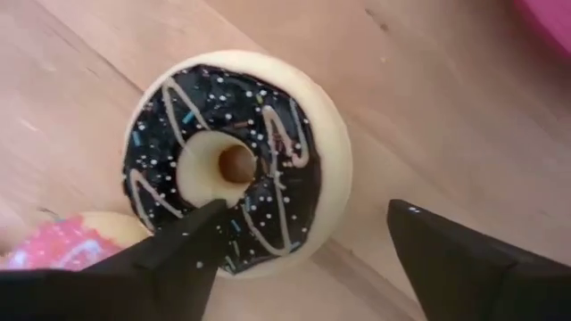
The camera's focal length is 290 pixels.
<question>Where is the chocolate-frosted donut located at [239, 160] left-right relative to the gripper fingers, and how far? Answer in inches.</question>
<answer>1.1 inches left</answer>
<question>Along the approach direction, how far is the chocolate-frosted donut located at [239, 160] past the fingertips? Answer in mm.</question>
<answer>12 millimetres</answer>
